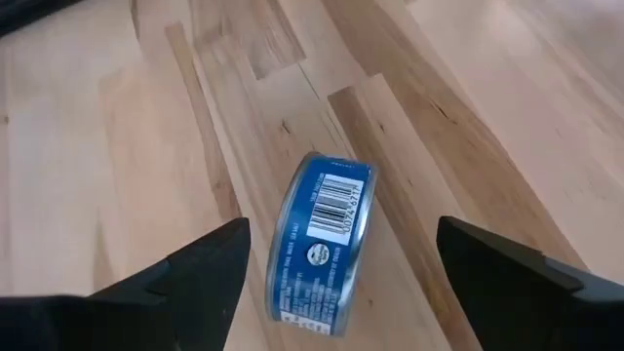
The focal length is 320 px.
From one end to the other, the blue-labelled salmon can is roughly 0.072 meters.
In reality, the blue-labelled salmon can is 0.034 meters wide.
